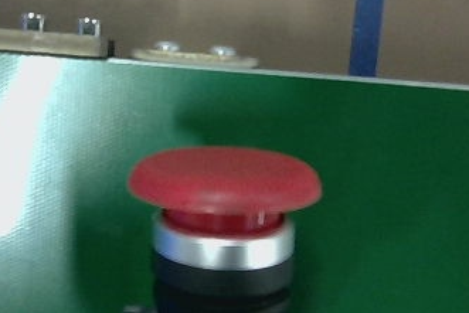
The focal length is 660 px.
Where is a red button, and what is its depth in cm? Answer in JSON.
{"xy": [223, 190], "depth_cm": 13.5}
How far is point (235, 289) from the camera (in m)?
0.132
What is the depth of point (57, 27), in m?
0.237
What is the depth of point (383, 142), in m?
0.173
